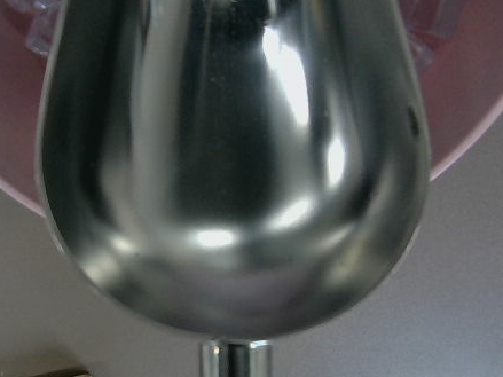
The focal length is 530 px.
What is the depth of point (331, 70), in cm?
10.3
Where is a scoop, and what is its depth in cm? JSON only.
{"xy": [234, 138], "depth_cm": 10.2}
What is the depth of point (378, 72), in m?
0.106
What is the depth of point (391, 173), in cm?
11.0
